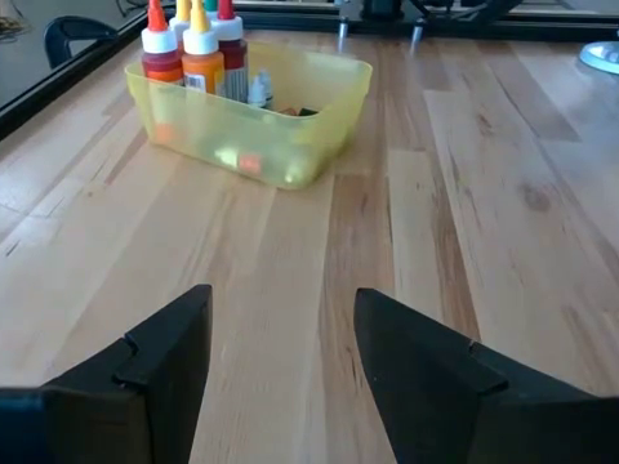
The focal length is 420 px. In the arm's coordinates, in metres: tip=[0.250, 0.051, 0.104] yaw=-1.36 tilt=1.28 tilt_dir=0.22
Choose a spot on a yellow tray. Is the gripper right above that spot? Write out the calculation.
Yellow tray: at (277, 147)
Where the gripper would land: below the image
Offset right in the image ≈ 0.005 m
Offset up in the image ≈ 0.217 m
Image right, in the arm's axes = (cos(yaw), sin(yaw)) = (cos(-1.36), sin(-1.36)) = (0.209, -0.978)
Image up, in the arm's axes = (-sin(yaw), cos(yaw)) = (0.978, 0.209)
Move = offset right · image right + offset up · image up = 0.005 · (0.209, -0.978) + 0.217 · (0.978, 0.209) = (0.213, 0.040) m
New position = tip + move = (0.250, 0.051) + (0.213, 0.040) = (0.463, 0.091) m
Distance to move = √(0.213² + 0.040²) = 0.217 m
Lined up (within 0.02 m)? 0.217 ≥ 0.02, so no
